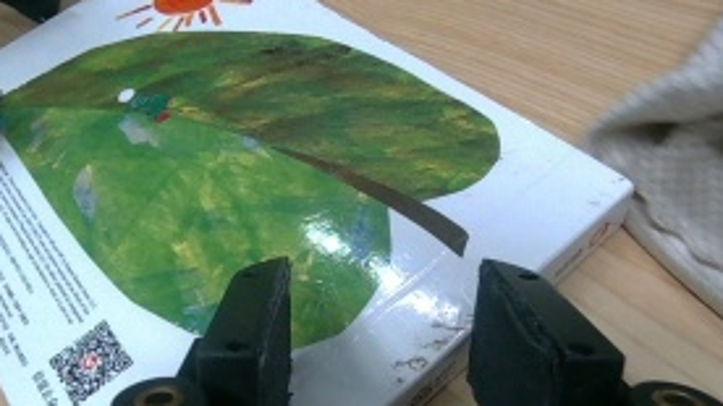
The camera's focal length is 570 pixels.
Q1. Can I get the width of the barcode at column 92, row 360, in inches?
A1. 0.5 in

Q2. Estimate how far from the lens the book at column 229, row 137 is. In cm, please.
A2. 14.2 cm

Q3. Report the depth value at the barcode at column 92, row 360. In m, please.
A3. 0.108 m

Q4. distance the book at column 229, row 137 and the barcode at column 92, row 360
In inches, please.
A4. 2.5 in

